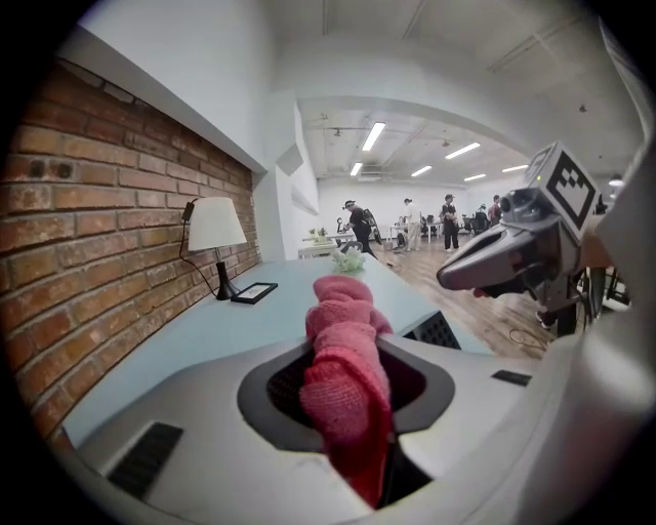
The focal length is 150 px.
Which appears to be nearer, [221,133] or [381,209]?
[221,133]

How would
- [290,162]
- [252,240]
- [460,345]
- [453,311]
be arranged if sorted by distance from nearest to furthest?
[460,345] → [252,240] → [290,162] → [453,311]

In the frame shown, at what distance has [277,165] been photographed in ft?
3.30

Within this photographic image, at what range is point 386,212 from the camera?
16.238 feet

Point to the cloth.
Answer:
[342, 350]

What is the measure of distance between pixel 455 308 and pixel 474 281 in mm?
1867

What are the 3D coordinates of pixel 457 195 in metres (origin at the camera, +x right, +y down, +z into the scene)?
(4.500, -2.399, 4.659)

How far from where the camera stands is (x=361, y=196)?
492.0 centimetres

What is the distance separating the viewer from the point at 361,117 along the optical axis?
2315 millimetres

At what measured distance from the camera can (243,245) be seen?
0.86m

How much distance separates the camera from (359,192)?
4.90m

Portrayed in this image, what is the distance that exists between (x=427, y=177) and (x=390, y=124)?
9.897 feet

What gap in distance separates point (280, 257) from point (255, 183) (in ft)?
1.91

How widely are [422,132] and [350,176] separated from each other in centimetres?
261.8

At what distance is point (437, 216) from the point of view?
485.9 cm

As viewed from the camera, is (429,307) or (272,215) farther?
(272,215)

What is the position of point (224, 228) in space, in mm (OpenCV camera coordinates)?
(-361, -102, 434)

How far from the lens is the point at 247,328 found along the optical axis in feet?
1.07
